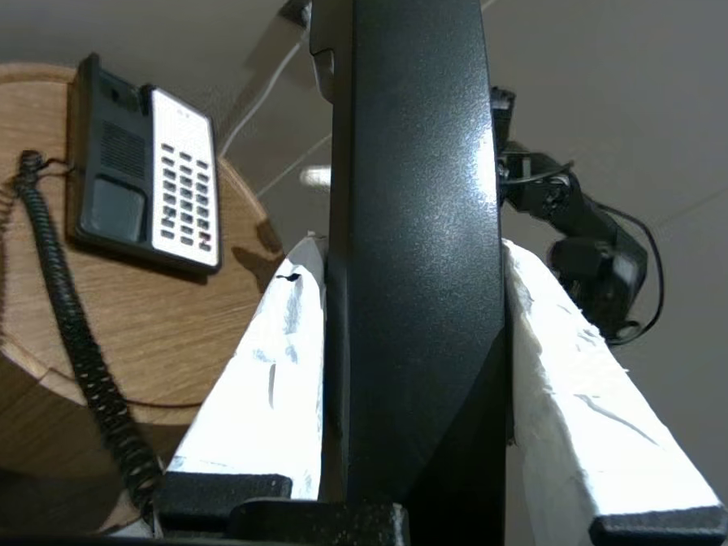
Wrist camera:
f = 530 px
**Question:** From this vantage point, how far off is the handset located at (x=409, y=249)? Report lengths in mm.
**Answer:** 103 millimeters

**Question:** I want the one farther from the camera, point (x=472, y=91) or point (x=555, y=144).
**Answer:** point (x=555, y=144)

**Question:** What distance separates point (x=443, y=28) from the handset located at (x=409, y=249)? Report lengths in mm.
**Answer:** 53 millimeters

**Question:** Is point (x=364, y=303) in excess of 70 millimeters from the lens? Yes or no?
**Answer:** yes

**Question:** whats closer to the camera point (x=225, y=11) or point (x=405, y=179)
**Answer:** point (x=405, y=179)

